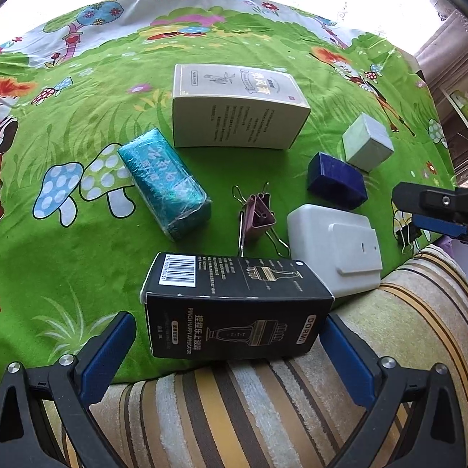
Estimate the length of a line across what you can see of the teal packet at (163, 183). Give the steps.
Actual size: about 3.0 cm
Opposite edges: (143, 198), (187, 168)
Apparent size = sqrt((187 - 143)^2 + (198 - 168)^2) = 53 px
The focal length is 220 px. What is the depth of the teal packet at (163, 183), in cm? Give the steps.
Distance from the camera = focal length * actual size / apparent size = 220 * 3.0 / 53 = 12.5 cm
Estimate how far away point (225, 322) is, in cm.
8.7
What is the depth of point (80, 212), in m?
0.130
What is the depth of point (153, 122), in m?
0.161
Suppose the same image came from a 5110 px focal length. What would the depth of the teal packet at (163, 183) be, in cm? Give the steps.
Distance from the camera = focal length * actual size / apparent size = 5110 * 3.0 / 53 = 289.2 cm
